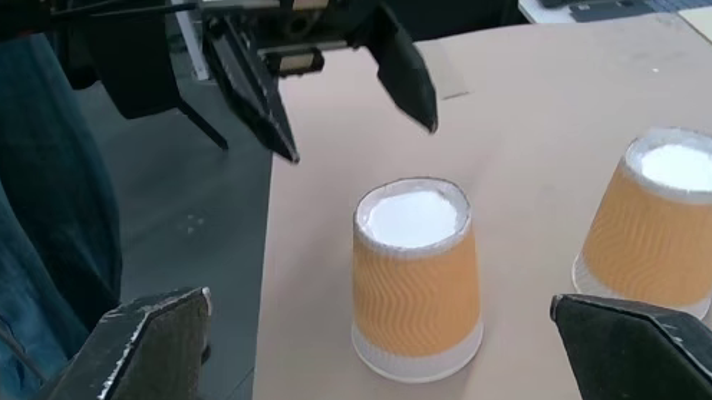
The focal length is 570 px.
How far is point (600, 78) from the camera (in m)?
0.509
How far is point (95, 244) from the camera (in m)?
1.009
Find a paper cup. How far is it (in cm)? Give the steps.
Location: (417, 326)
Endpoints: (417, 178), (417, 382)
Size in the image = 382 - 178 = 204 px
True size: about 10.3 cm
Distance = focal length * true size / size in the image = 570 * 10.3 / 204 = 28.8 cm
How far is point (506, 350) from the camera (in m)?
0.302
